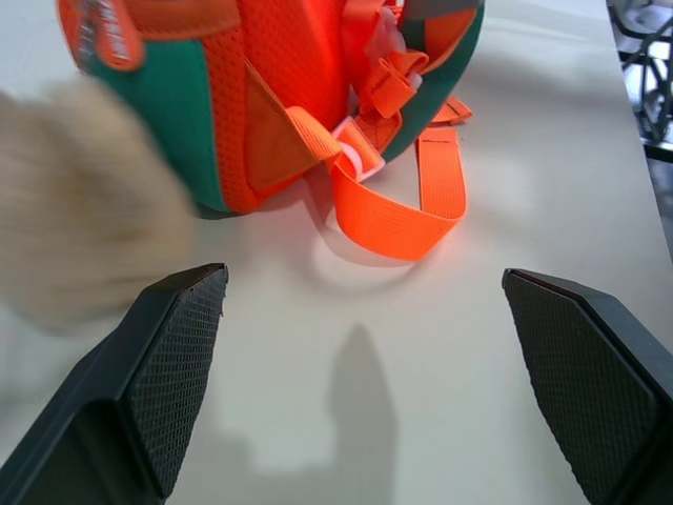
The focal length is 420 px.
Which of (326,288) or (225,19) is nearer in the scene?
(225,19)

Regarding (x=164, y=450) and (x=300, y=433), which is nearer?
(x=164, y=450)

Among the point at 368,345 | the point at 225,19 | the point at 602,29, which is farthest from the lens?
the point at 602,29

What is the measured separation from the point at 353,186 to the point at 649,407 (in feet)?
0.494

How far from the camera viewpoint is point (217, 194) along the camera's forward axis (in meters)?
0.198

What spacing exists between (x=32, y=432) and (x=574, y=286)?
0.093 m

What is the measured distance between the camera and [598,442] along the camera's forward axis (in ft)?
0.221

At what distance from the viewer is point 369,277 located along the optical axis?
0.691 ft

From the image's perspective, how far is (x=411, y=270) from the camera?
0.703ft

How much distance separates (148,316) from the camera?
71 millimetres

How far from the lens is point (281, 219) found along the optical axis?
0.758ft

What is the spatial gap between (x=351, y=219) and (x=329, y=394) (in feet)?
0.276

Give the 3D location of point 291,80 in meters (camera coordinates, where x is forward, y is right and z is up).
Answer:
(0.172, -0.019, 0.072)

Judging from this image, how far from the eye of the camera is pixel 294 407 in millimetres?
170

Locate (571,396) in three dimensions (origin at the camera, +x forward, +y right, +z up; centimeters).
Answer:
(7.4, 4.3, -2.6)

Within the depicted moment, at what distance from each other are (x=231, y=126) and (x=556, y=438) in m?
0.152

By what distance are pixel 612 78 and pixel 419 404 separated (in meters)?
0.336

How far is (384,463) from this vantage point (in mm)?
158

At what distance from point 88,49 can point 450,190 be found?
0.613 feet

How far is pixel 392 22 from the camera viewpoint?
0.597 ft

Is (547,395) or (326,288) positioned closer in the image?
(547,395)

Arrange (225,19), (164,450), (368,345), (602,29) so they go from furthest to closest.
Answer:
1. (602,29)
2. (368,345)
3. (225,19)
4. (164,450)

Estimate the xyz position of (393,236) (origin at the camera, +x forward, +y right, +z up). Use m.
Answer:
(0.201, 0.028, 0.009)
